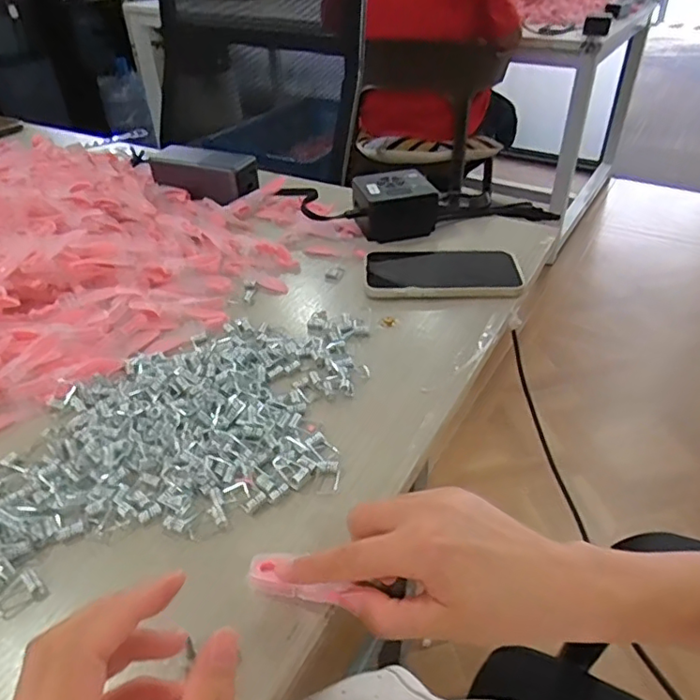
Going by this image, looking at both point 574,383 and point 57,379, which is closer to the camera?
point 57,379

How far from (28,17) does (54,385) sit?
99.01 inches

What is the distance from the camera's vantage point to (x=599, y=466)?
1.385 m

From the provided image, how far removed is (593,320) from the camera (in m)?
1.686

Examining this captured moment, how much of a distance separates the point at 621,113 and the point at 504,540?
2.296m

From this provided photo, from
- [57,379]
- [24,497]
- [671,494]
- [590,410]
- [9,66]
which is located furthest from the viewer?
[9,66]

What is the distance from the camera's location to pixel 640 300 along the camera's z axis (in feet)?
5.743

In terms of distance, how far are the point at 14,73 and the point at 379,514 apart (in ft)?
8.489

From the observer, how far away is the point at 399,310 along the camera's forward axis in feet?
1.637

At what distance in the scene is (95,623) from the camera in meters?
0.191

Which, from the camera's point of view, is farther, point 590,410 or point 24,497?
point 590,410

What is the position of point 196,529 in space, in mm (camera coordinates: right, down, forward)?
(-89, 104, 334)

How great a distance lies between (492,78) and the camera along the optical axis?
151.0 cm

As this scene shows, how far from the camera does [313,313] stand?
0.497 m

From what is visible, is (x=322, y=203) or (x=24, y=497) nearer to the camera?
(x=24, y=497)

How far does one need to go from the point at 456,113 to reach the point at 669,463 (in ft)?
3.321

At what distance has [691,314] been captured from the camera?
1.750m

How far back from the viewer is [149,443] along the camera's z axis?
0.377m

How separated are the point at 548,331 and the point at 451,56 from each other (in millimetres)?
768

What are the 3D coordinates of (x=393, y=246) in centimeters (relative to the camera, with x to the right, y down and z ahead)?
(4.4, -10.4, 57.5)

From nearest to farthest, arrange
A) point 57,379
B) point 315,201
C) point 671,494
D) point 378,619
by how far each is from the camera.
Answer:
point 378,619 < point 57,379 < point 315,201 < point 671,494

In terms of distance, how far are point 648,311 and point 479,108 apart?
786 mm

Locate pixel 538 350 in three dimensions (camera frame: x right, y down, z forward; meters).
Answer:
(0.516, 0.001, 1.577)
